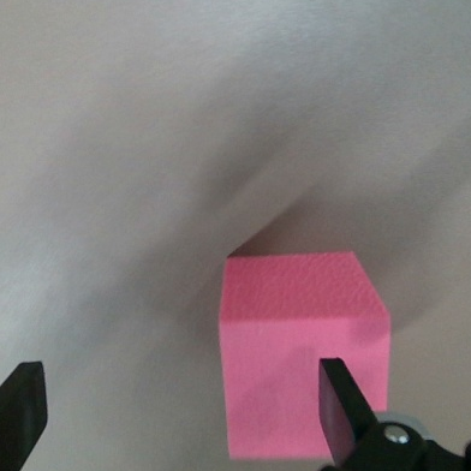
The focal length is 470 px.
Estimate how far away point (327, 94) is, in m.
0.20
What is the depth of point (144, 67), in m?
0.20
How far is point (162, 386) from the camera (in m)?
0.24
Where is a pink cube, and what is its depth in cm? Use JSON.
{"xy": [296, 309], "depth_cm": 17.1}
